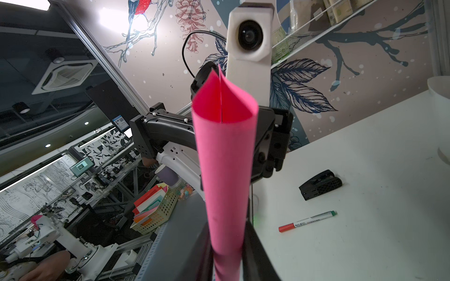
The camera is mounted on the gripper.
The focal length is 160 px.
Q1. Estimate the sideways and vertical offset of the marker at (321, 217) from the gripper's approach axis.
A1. right 23.3cm / down 24.7cm

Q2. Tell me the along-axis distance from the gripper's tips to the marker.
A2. 20.7cm

